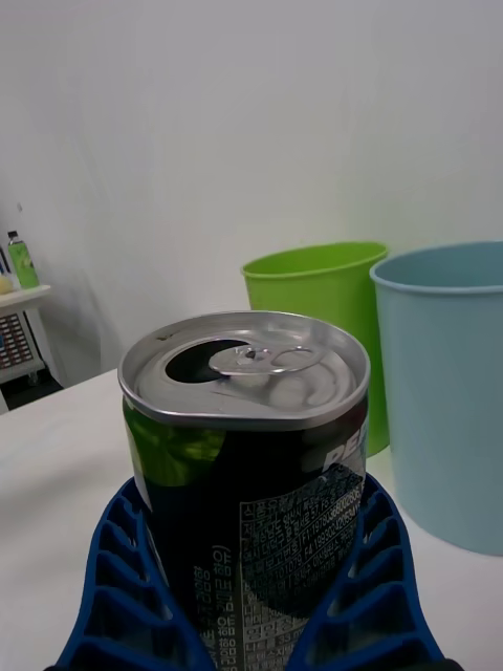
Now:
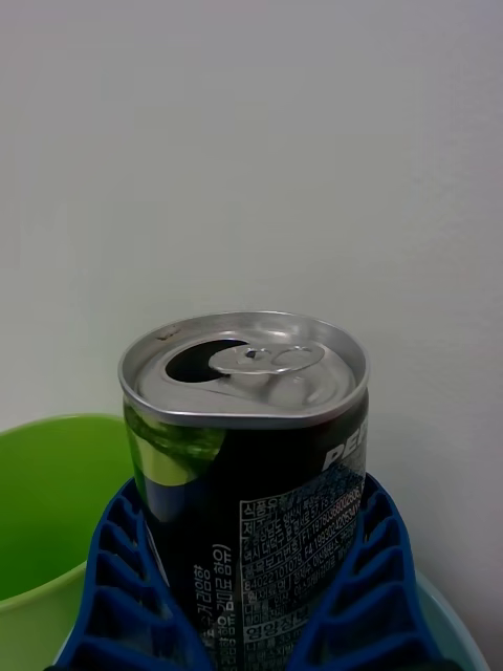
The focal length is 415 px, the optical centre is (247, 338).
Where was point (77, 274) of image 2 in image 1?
[317, 152]
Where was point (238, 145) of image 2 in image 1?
[447, 25]
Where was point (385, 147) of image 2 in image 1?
out of view
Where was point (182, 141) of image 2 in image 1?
[409, 34]
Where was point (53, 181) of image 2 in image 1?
[307, 92]
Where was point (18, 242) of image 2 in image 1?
[270, 146]
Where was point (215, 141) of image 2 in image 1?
[431, 27]
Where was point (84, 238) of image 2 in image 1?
[327, 123]
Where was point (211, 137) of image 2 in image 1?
[429, 26]
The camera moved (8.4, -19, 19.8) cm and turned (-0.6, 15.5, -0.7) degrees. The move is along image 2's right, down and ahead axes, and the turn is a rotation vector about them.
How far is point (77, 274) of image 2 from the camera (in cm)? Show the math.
In image 1: (317, 152)
Lens distortion: small
With the camera's turn undone = (317, 152) rotated by (0.6, -15.5, 0.7) degrees = (206, 149)
Parallax in x = 206 - 77 = 129 px
Pixels from centre = 206 - 247 = -41 px
Depth = (focal length × move right - pixels from centre × move ahead) / parallax = (415 × 8.4 - (-41) × 19.8) / 129 = (3486 - (-811.8)) / 129 = 4297.8 / 129 = 33.3 cm
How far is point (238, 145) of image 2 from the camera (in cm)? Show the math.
In image 1: (447, 25)
Lens distortion: too large to triangulate
Estimated depth ≈ 20.4 cm
